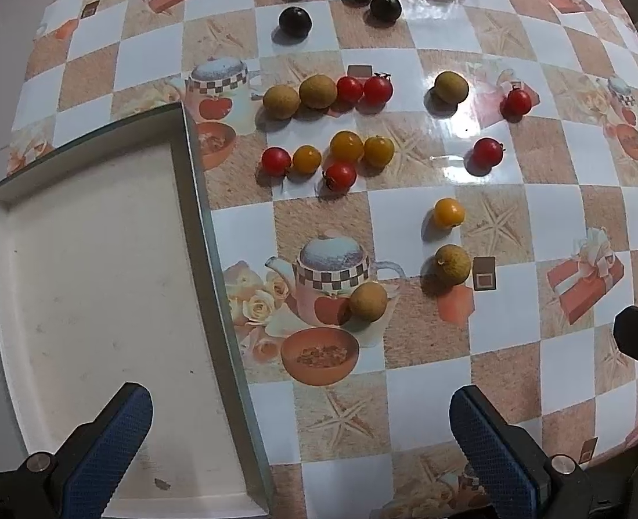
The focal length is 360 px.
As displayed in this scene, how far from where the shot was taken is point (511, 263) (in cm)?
25.0

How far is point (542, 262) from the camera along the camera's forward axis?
0.821 ft

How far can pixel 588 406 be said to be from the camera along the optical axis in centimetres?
23.6

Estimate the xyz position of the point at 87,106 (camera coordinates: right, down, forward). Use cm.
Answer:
(-20.7, -14.4, 25.5)

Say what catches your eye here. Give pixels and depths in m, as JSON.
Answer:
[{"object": "white tray", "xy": [86, 305], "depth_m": 0.235}, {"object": "checkered tablecloth", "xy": [435, 385], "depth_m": 0.241}]

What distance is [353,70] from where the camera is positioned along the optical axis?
0.261 meters

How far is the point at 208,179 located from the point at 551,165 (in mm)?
284

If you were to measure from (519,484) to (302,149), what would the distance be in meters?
0.226

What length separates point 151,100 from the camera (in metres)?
0.256

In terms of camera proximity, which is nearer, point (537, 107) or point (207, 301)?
point (207, 301)

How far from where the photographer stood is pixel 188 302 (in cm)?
23.7

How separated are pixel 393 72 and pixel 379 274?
165 millimetres

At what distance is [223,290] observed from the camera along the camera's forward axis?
23.0cm

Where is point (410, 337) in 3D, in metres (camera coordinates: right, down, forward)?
(0.065, 0.055, 0.244)

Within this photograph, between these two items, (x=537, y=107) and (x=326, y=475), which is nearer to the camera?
(x=326, y=475)

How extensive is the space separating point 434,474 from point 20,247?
40.1cm

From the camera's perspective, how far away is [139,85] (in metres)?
0.257
